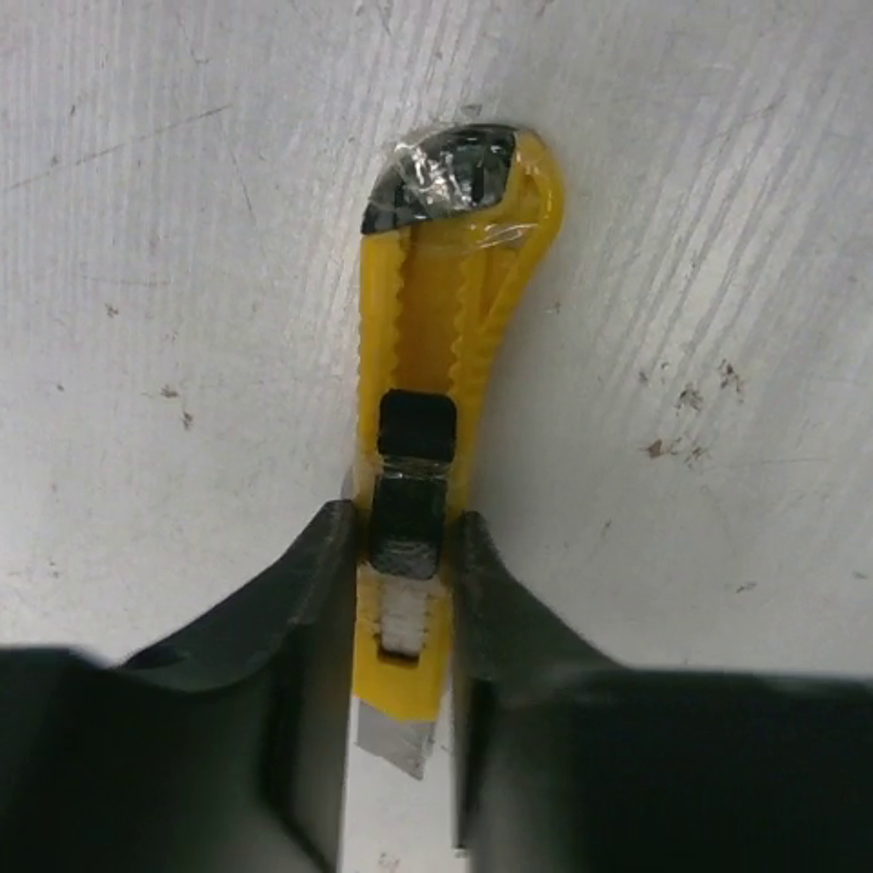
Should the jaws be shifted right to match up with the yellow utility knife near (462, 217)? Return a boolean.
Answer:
True
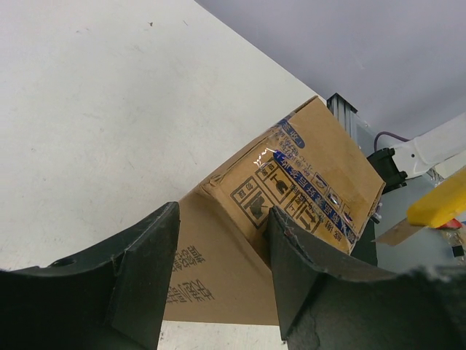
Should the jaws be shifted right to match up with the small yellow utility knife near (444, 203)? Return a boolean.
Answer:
True
